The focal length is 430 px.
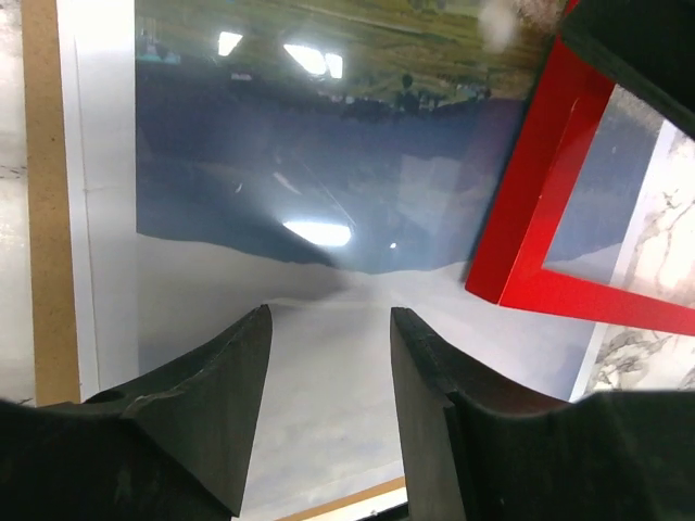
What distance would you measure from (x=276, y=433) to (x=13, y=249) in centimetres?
11.5

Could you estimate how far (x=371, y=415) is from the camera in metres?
0.203

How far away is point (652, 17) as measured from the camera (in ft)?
0.399

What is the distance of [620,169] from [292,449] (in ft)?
0.734

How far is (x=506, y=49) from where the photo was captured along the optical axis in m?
0.167

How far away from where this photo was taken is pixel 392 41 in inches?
5.66

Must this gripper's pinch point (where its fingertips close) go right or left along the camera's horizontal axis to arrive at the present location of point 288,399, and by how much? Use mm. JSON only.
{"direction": "left", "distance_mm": 19}

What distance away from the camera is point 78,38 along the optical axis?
10.5 cm

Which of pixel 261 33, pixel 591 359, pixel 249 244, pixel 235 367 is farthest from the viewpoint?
pixel 591 359

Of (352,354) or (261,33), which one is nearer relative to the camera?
(261,33)

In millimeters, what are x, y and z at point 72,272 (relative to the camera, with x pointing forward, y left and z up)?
(121, 80, -2)

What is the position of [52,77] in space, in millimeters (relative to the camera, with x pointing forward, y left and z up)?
(105, 74, 47)

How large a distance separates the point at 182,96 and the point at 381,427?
0.551 feet

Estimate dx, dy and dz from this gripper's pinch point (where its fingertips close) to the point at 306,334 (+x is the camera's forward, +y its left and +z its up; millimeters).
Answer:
(19, 11, -9)

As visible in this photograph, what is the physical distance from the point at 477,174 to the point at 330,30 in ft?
0.277

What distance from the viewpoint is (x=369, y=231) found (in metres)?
0.166

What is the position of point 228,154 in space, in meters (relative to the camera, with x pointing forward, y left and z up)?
(0.132, 0.038, 0.034)

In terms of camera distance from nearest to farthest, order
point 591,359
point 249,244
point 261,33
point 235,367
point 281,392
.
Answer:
point 235,367 → point 261,33 → point 249,244 → point 281,392 → point 591,359

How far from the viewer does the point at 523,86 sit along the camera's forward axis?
0.177 meters

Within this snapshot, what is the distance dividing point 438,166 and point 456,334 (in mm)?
86

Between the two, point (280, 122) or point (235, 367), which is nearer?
point (235, 367)

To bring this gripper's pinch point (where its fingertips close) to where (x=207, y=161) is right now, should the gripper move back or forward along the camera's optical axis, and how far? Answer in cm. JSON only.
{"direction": "back", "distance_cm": 2.0}

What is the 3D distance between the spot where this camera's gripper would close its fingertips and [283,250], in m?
0.030

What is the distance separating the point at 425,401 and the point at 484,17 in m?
0.144

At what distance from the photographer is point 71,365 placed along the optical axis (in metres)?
0.128

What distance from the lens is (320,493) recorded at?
20.1 centimetres

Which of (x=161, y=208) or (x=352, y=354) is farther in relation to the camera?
(x=352, y=354)
